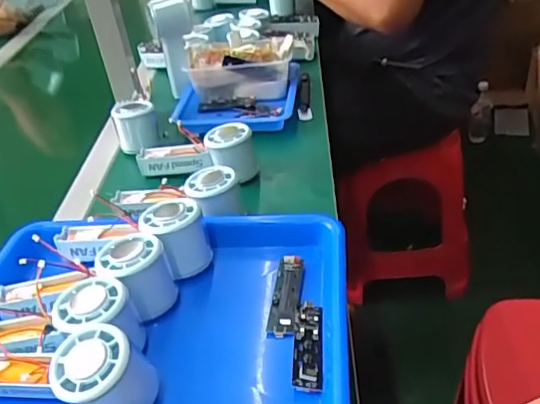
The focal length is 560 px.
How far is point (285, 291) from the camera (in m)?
0.497
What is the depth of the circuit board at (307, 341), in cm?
45.5
